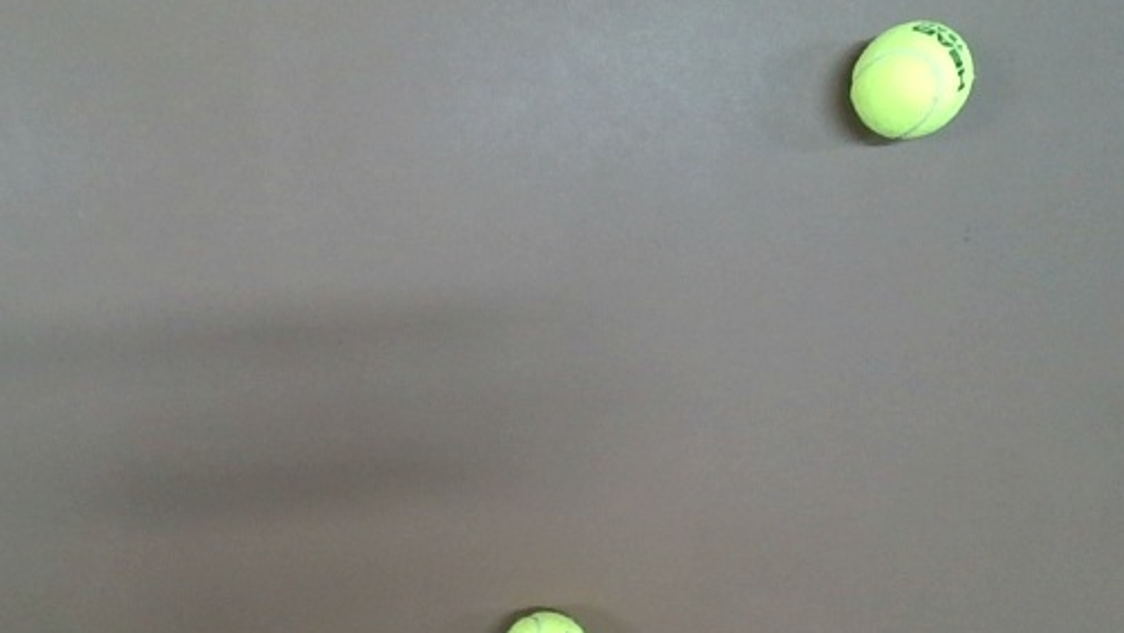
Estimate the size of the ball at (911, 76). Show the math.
Actual size ≈ 6.4 cm
Edges: (911, 23), (911, 138)
Size in the image = 138 - 23 = 115 px
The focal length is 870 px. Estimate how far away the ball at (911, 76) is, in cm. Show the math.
Depth = focal length * actual size / size in the image = 870 * 6.4 / 115 = 48.4 cm
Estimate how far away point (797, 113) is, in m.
0.56
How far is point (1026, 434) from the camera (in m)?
0.61
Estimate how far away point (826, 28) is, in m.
0.54
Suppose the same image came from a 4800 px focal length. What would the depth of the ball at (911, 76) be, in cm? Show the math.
Depth = focal length * actual size / size in the image = 4800 * 6.4 / 115 = 267.1 cm
